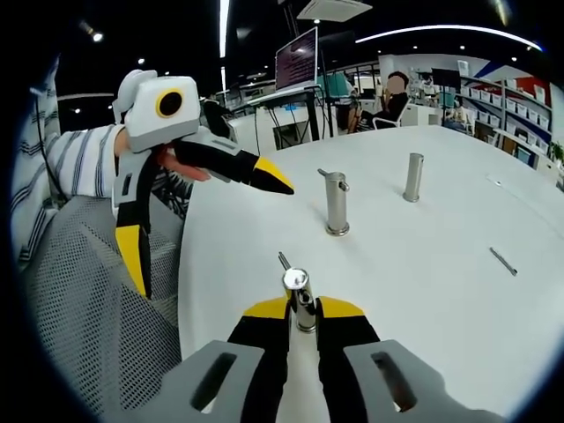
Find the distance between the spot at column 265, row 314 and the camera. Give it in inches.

3.3 inches or so.

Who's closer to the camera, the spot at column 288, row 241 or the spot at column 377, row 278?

The spot at column 377, row 278, it seems.

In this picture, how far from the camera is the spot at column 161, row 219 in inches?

Looks like 9.5 inches.

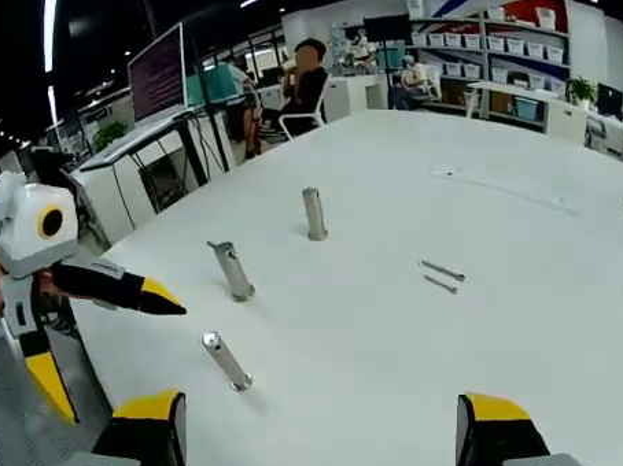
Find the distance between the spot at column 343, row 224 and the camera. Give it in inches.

15.1 inches or so.

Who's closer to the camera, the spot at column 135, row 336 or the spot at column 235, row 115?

The spot at column 135, row 336, it seems.

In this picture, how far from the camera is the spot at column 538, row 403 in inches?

Looks like 5.4 inches.

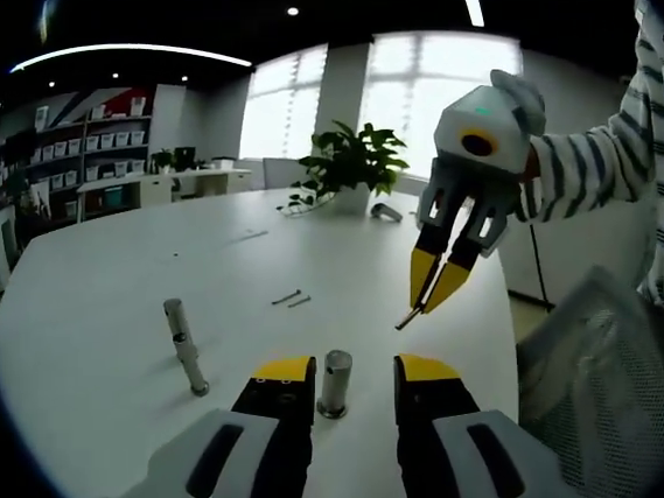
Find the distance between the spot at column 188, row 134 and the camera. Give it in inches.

171.9 inches or so.

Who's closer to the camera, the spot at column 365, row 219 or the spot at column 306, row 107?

The spot at column 365, row 219, it seems.

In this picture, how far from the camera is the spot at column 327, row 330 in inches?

Looks like 11.1 inches.

